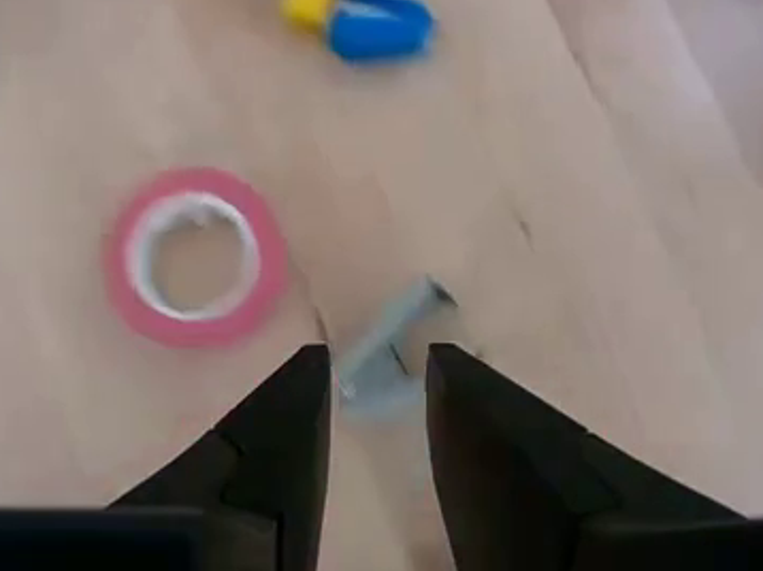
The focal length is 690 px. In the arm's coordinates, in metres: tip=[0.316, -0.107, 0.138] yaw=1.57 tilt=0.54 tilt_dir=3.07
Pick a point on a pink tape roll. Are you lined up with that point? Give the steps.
Pink tape roll: at (188, 194)
Spot straight below the gripper: (324, 382)
Error right in the picture: about -0.047 m
Error up in the picture: about 0.064 m
Picture right, in the arm's axes = (cos(yaw), sin(yaw)) = (cos(1.57), sin(1.57)) = (0.001, 1.000)
Picture up, in the arm's axes = (-sin(yaw), cos(yaw)) = (-1.000, 0.001)
Move = error right * picture right + error up * picture up = -0.047 * (0.001, 1.000) + 0.064 * (-1.000, 0.001) = (-0.064, -0.047) m
Goal = tip + move = (0.316, -0.107) + (-0.064, -0.047) = (0.252, -0.154) m
Length of the move = sqrt((-0.064)^2 + (-0.047)^2) = 0.079 m
Lined up (within 0.02 m)? 0.079 >= 0.02, so no
